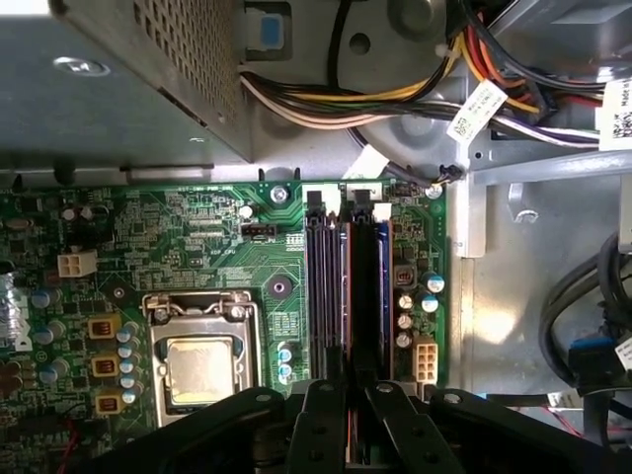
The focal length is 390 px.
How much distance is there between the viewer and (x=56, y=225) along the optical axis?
177 mm

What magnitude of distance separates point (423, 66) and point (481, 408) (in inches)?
6.11

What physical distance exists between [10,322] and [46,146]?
0.360 ft

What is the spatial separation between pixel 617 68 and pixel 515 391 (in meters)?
0.170

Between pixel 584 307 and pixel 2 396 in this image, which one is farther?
pixel 584 307

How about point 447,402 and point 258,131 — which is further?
point 258,131

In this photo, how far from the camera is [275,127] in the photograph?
7.33 inches

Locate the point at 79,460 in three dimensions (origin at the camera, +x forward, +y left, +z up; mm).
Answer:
(189, 116, -108)

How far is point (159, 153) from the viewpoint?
13.9 centimetres

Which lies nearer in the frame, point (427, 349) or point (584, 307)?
point (427, 349)

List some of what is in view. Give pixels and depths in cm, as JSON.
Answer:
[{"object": "metal power supply box", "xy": [129, 79], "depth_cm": 5.6}, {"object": "green motherboard", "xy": [197, 237], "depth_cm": 18.1}, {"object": "processor socket", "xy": [202, 365], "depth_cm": 18.2}]

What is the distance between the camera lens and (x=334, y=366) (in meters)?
0.143

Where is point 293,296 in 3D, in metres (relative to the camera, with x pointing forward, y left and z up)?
(0.185, 0.011, -0.026)

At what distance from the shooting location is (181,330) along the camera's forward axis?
0.591ft

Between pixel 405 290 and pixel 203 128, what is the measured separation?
0.119 meters

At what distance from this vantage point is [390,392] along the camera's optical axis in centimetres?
11.5

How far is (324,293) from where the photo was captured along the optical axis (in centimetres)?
17.5

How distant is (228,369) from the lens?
0.183 m
